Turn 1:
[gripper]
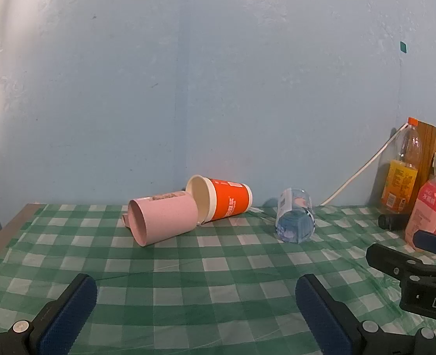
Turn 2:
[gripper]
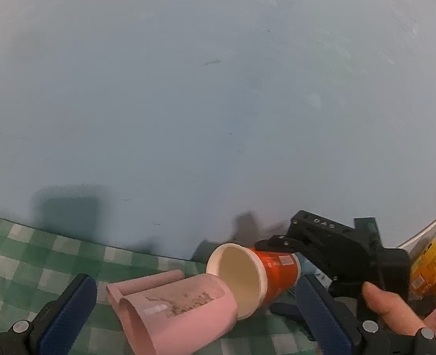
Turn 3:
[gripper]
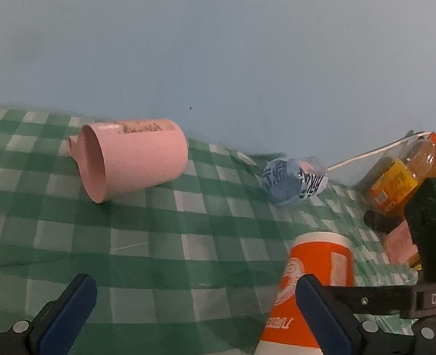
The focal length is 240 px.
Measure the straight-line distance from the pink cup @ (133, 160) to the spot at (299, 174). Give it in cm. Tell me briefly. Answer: Roughly 21.2 cm in a straight line.
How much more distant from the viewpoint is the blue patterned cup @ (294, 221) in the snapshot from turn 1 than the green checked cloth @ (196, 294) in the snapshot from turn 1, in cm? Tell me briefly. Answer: Estimated 11.6 cm.
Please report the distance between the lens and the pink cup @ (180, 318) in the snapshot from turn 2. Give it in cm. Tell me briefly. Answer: Depth: 16.4 cm.
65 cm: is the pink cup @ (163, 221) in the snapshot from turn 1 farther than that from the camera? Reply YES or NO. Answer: NO
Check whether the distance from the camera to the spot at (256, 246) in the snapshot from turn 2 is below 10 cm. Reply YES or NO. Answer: NO
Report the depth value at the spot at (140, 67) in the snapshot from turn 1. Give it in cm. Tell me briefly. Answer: Approximately 39.4 cm.
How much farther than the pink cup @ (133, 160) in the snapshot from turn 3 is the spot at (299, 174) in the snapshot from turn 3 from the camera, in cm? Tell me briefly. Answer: by 11.1 cm
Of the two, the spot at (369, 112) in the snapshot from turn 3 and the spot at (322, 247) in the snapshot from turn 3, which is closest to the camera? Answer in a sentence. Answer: The spot at (322, 247) in the snapshot from turn 3 is the nearer one.
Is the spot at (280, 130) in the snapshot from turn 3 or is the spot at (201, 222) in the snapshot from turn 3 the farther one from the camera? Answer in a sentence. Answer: The spot at (280, 130) in the snapshot from turn 3, it's more distant.
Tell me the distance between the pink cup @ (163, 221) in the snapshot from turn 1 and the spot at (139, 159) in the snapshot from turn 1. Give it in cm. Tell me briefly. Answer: Around 16.9 cm, point to point.
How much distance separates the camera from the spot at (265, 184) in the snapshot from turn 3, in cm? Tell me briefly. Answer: Roughly 35.3 cm.
